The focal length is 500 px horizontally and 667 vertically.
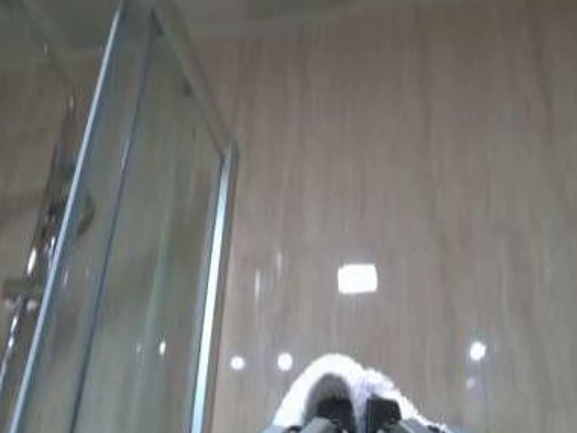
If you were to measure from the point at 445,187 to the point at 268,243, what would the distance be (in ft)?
1.405

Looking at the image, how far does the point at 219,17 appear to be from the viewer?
146.4cm

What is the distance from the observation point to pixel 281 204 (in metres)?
1.222

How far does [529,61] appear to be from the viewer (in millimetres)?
1194

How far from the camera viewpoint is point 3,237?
4.584ft

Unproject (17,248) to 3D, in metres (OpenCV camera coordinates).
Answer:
(-0.713, 0.066, 1.371)

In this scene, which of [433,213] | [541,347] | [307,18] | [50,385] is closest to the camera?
[50,385]

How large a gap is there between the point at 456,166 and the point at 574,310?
35.2cm

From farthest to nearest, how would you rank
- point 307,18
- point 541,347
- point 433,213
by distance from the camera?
point 307,18
point 433,213
point 541,347

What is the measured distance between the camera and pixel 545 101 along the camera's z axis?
1.140 m

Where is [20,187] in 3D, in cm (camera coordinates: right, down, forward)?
(-74.3, -5.8, 145.2)

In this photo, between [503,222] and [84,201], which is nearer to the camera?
[84,201]

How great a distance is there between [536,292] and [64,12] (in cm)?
137.7

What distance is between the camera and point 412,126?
1.211 m

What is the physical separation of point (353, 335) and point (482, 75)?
1.950 feet

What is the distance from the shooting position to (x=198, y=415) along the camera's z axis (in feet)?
3.367

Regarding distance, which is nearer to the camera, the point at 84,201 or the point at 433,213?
the point at 84,201

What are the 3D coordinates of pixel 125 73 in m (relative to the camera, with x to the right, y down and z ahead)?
(-0.290, -0.191, 0.927)

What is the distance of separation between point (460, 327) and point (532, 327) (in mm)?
141

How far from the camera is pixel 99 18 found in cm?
149.9

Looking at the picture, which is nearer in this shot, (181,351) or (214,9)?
(181,351)

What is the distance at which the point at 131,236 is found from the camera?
879 mm

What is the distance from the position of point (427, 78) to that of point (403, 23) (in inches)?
6.33
